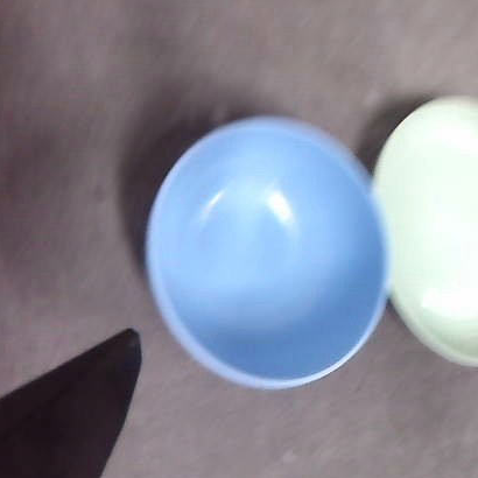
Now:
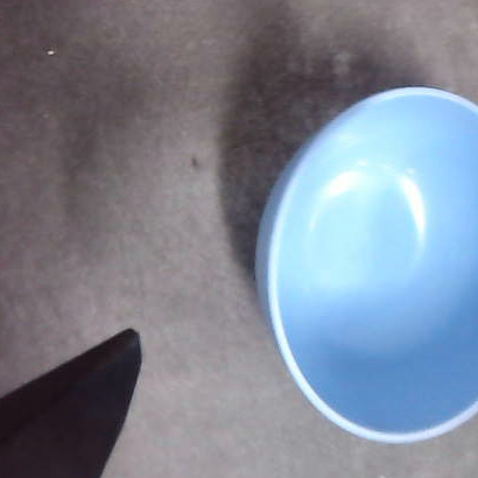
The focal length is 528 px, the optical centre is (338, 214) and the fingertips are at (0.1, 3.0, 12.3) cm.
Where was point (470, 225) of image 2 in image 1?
[328, 233]
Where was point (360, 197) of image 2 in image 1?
[236, 213]
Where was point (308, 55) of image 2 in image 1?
[190, 108]
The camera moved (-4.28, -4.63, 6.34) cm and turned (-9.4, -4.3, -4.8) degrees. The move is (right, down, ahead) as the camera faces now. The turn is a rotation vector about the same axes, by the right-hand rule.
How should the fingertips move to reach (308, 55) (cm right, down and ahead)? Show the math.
In image 1: (190, 108)
Lens distortion: small
With the camera's turn undone = (190, 108) rotated by (9.4, 4.3, 4.8) degrees = (239, 6)
Shift in x = 239 - 308 = -69 px
Pixels from centre = 239 - 338 = -99 px
Depth = (focal length * move right - pixels from centre * move ahead) / shift = (528 * (-4.28) - (-99) * 6.34) / (-69) = (-2259.84 - (-627.66)) / (-69) = -1632.18 / (-69) = 23.7 cm
Right of the camera = (x - centre x) * depth / focal length = (308 - 338) * 23.7 / 528 = -1.3 cm
Down from the camera = (y - centre y) * depth / focal length = (55 - 214) * 23.7 / 528 = -7.1 cm
From the fingertips = (right, down, depth) - fingertips = (-1.3, -7.1, 23.7) - (0.1, 3.0, 12.3) = (-1.4, -10.1, 11.4) cm
Would the fingertips close on that exact spot? no
